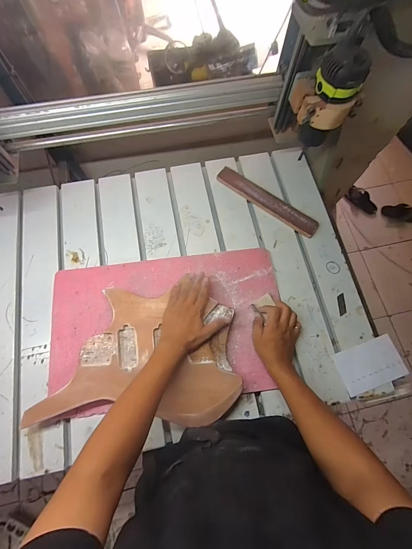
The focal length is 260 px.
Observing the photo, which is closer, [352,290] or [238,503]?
[238,503]

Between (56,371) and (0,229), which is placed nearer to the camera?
(56,371)

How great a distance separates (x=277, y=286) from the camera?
645 millimetres

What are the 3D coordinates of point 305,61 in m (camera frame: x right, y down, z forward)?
(0.189, -0.407, 0.489)

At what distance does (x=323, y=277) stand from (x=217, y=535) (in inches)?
21.71

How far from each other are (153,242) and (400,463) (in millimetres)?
1518

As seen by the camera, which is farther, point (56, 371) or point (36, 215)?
point (36, 215)

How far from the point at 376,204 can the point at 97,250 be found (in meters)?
1.64

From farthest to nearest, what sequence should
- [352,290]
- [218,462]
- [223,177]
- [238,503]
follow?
[223,177]
[352,290]
[218,462]
[238,503]

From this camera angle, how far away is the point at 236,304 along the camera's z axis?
619 millimetres

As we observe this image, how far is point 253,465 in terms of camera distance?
0.34m

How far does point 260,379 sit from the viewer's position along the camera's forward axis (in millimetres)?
570

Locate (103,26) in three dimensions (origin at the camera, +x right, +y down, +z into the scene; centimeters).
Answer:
(-39.0, -94.8, 98.0)

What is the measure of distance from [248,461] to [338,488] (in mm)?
132

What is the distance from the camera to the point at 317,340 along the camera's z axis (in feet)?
1.99

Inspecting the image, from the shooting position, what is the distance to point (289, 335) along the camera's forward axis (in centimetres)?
55.9

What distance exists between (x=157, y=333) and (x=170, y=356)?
0.340 feet

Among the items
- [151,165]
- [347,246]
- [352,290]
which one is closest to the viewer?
[352,290]

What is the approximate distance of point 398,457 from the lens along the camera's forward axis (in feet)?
3.95

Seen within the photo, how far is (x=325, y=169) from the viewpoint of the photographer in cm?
70.3

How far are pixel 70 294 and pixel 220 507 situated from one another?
0.53 m

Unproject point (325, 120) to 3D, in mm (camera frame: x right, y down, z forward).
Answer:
(236, -303, 506)

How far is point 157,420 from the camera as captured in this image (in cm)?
55.4
